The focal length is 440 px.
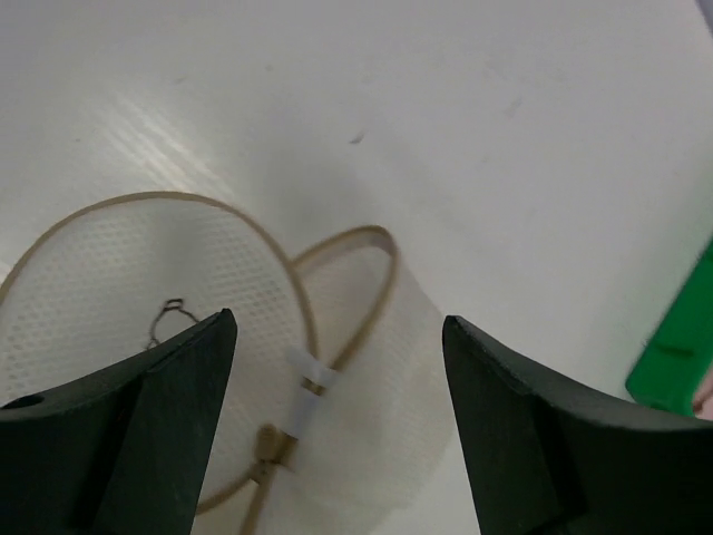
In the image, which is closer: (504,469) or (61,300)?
(504,469)

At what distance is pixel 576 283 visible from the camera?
1.280 feet

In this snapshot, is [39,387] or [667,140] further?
[667,140]

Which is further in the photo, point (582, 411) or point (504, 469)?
point (504, 469)

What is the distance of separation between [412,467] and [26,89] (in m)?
0.289

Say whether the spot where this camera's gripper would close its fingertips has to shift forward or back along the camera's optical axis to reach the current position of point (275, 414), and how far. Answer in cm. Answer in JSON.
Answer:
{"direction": "forward", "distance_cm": 7.9}

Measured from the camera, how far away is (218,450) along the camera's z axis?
22.9 cm

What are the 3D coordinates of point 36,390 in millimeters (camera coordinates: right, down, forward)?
(-166, 63, 225)

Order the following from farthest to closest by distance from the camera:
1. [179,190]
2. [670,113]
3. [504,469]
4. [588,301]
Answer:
[670,113] → [588,301] → [179,190] → [504,469]

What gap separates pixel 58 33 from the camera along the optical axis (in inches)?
8.65

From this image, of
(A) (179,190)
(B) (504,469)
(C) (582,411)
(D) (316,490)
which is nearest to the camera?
(C) (582,411)

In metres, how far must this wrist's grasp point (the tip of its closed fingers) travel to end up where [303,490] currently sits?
0.115

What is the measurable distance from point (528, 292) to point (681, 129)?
263 mm

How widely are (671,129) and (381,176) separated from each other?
0.340 m

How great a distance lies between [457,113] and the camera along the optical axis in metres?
0.325

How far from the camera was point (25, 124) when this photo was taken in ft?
0.709

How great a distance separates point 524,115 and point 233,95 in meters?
0.232

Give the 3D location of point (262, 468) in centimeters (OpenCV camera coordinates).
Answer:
(-4.7, 10.0, 21.9)

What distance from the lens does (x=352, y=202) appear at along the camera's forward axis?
293 mm

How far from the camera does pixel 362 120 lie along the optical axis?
29.3 centimetres

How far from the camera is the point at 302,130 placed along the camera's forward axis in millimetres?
276

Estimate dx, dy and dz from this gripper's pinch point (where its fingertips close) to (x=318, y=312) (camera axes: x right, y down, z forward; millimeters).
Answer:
(-18, 10, 139)

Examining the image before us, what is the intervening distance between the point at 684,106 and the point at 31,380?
598 mm

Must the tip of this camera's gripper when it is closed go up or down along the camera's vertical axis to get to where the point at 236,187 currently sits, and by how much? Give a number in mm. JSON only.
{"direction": "up", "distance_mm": 67}

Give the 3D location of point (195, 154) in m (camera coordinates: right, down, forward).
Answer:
(-0.092, -0.067, 0.250)

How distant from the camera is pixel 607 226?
15.91 inches

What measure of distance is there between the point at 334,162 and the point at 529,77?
0.191 m
